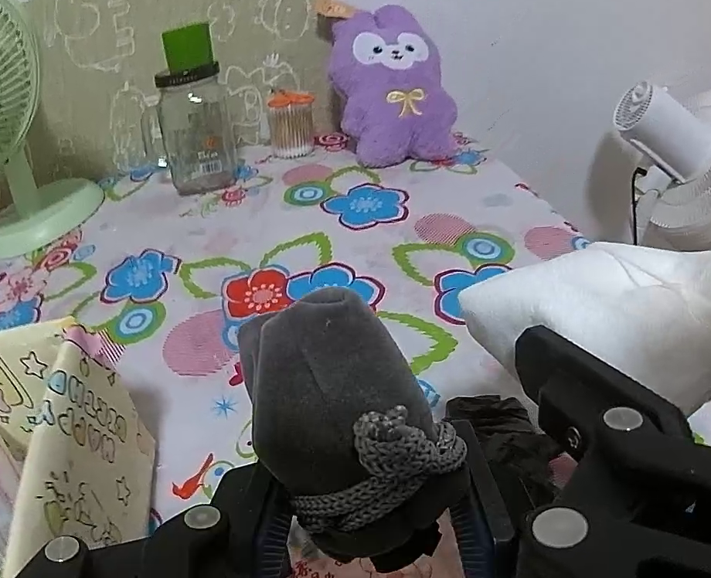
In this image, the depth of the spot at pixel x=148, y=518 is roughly 20.3 centimeters.
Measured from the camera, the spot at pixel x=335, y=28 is 53.7 centimeters away.
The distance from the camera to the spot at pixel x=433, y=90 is 51.9 centimeters.
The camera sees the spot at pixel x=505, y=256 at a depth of 37.3 centimeters.
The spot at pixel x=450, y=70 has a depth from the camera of 62.6 centimeters.
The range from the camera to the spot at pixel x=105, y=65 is 52.0 centimeters.
